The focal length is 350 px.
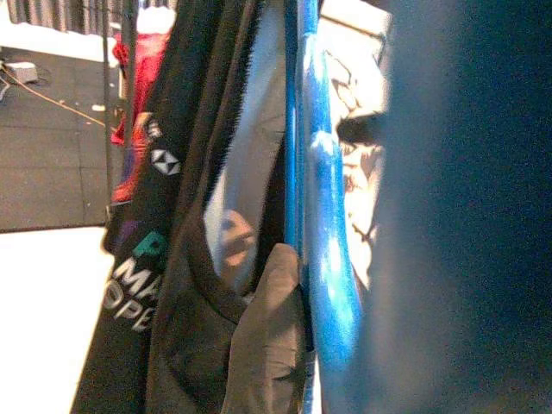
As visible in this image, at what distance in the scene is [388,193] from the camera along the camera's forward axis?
63 millimetres

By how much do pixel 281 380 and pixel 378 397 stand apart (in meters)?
0.02

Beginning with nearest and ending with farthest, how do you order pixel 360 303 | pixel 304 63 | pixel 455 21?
pixel 455 21, pixel 360 303, pixel 304 63

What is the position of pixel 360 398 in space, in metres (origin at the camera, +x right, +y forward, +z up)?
(0.018, 0.075, -0.042)

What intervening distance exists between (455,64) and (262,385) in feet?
0.23

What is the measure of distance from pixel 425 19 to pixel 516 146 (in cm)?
2.6

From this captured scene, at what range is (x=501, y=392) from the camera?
5.9 cm

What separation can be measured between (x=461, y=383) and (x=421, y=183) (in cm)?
3.7

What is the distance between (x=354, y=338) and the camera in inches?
3.05

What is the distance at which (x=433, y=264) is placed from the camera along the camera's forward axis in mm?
61

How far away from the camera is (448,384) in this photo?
0.06 metres

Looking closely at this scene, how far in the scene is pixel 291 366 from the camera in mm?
75

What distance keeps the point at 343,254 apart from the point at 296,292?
0.050 feet

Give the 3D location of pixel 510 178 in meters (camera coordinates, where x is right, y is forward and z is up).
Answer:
(0.037, 0.055, 0.004)

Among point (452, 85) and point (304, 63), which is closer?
point (452, 85)

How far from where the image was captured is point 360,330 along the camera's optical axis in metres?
0.08

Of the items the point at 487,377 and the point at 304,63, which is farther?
the point at 304,63

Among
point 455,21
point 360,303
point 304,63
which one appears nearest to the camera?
point 455,21

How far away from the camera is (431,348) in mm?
65

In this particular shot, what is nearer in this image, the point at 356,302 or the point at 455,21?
the point at 455,21

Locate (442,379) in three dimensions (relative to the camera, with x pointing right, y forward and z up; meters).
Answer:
(0.030, 0.064, -0.032)

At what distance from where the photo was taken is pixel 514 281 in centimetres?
5.5
